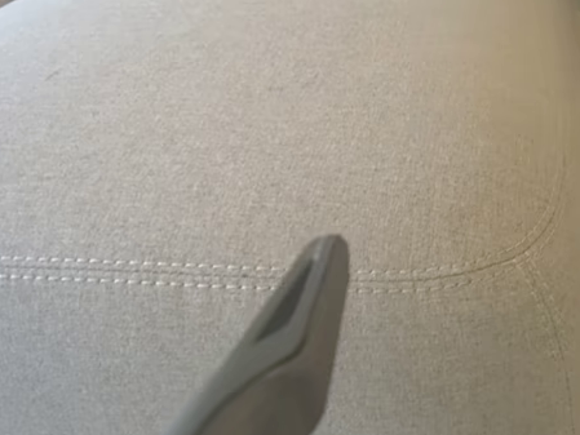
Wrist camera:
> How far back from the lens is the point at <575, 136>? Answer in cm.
about 38.3 cm
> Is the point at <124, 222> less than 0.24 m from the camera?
no
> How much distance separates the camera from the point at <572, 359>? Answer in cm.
about 30.5 cm
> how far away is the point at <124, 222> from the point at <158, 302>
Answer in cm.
about 4.8 cm
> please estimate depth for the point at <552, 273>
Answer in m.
about 0.302 m
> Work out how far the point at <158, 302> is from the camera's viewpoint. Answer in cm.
about 34.2 cm
